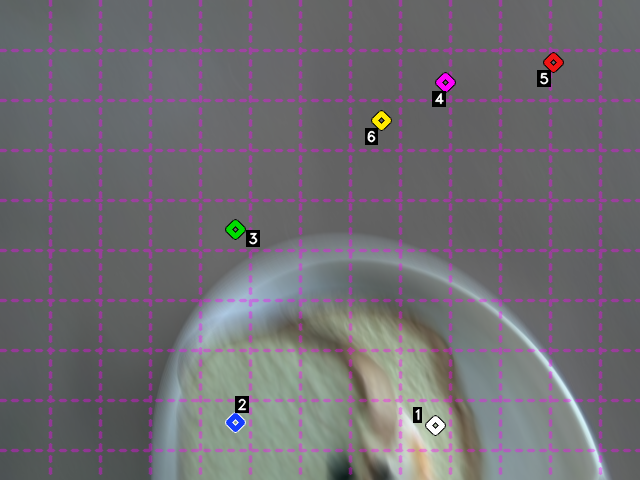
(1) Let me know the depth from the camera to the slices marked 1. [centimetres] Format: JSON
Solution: {"answer_cm": 18.3}
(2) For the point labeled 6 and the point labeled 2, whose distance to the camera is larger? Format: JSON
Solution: {"answer": "point labeled 6"}
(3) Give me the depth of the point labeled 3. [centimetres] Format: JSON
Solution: {"answer_cm": 26.7}
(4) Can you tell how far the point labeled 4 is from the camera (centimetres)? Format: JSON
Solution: {"answer_cm": 21.9}
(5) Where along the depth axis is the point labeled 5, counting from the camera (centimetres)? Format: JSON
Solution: {"answer_cm": 19.7}
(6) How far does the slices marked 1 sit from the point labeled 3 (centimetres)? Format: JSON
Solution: {"answer_cm": 15.0}
